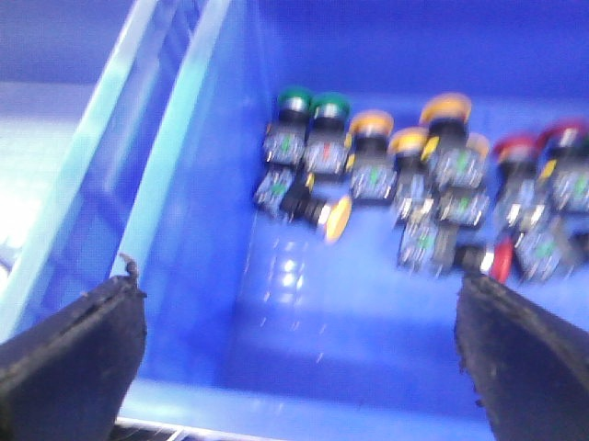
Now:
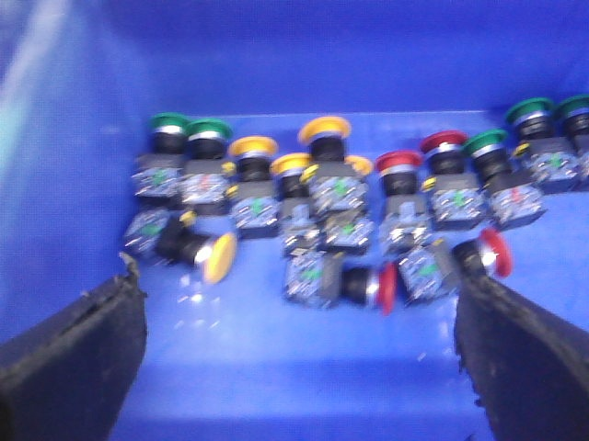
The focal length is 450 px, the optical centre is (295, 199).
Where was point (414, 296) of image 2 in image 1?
[530, 273]
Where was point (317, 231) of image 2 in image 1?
[432, 203]
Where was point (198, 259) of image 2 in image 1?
[319, 220]
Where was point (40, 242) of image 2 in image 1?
[206, 182]
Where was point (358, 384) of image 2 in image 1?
hidden
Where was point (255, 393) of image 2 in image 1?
[365, 345]
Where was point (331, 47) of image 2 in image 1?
[459, 28]
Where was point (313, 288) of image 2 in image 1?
[427, 255]
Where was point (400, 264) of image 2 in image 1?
[516, 240]
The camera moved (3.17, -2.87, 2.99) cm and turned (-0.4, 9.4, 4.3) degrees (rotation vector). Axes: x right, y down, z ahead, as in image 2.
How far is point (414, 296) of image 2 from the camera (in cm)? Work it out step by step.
In image 1: (530, 273)
Lens distortion: small
With the camera's turn undone = (530, 273) rotated by (0.4, -9.4, -4.3) degrees = (447, 251)
Disparity in y = 251 - 296 = -45 px
Pixels from centre = 251 - 199 = 52 px
Depth = (focal length * move down - pixels from centre * move ahead) / disparity = (450 * (-2.87) - 52 * 2.99) / (-45) = (-1291.5 - 155.48) / (-45) = -1446.98 / (-45) = 32.2 cm
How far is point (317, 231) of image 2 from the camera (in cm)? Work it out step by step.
In image 1: (432, 203)
Lens distortion: small
With the camera's turn undone = (432, 203) rotated by (0.4, -9.4, -4.3) degrees = (354, 193)
Disparity in y = 193 - 231 = -38 px
Pixels from centre = 193 - 199 = -6 px
Depth = (focal length * move down - pixels from centre * move ahead) / disparity = (450 * (-2.87) - (-6) * 2.99) / (-38) = (-1291.5 - (-17.94)) / (-38) = -1273.56 / (-38) = 33.5 cm
